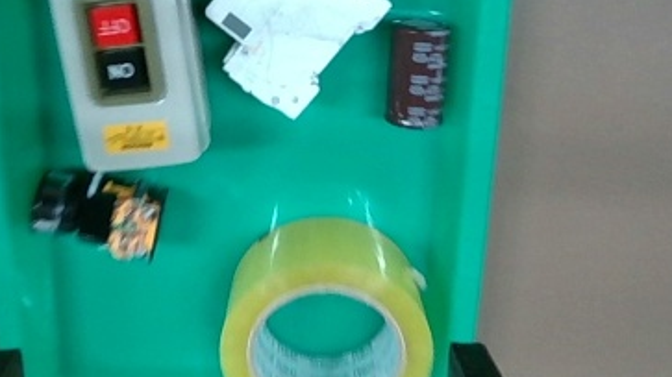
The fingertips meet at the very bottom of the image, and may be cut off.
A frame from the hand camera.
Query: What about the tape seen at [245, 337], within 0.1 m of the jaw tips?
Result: No.
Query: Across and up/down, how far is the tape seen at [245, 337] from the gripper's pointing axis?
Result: Left: 0.011 m, then down: 0.083 m.
